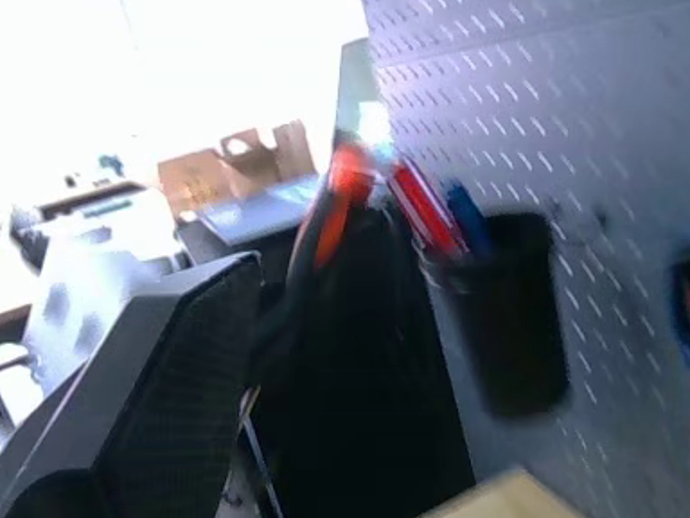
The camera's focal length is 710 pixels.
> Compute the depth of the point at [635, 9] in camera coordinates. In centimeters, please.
~30.2 cm.
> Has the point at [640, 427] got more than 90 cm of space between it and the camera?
No.
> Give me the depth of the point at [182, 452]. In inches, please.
~3.1 in.
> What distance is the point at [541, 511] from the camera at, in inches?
~22.5 in.
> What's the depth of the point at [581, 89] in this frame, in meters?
~0.359 m.
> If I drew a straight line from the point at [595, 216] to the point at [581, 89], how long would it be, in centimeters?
~7.4 cm.
